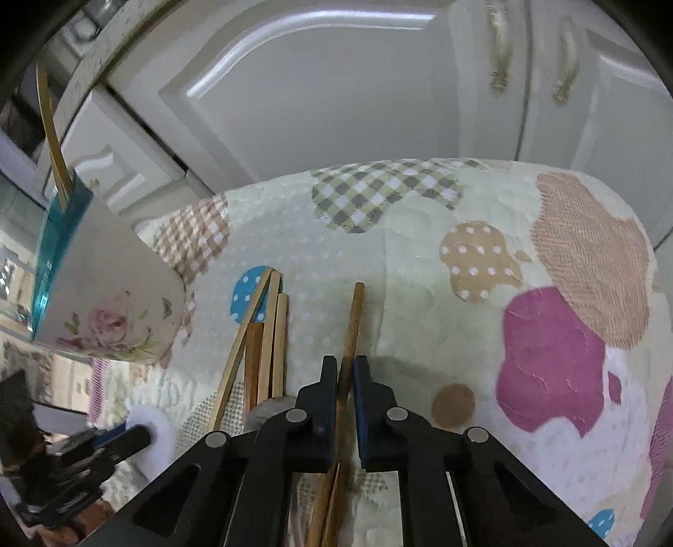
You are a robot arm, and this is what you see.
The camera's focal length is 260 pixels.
The surface at <391, 240> or the surface at <366, 367>: which one is farther away from the camera?
a: the surface at <391, 240>
b: the surface at <366, 367>
-> a
I'm trying to figure out if the surface at <172, 344> or the surface at <422, 133> is closer to the camera. Which?
a: the surface at <172, 344>
b: the surface at <422, 133>
-> a
depth of the surface at <534, 197>
a: 4.9 inches
b: 2.5 inches
c: 0.6 inches
d: 1.2 inches
-> a
distance from camera to the surface at <229, 283>?
a: 12.6 inches
b: 6.8 inches
-> b
Estimate depth: the surface at <335, 141>.
a: 42.4 inches
b: 20.7 inches
c: 86.9 inches
d: 10.1 inches
-> d
how far away is the surface at <391, 240> from the surface at <229, 283>
a: 2.2 inches
b: 4.5 inches
c: 3.1 inches
d: 1.5 inches
-> b
Estimate the true distance between the surface at <422, 133> and the surface at <366, 367>.
a: 9.9 inches
b: 15.2 inches
c: 23.3 inches
d: 6.4 inches
-> a
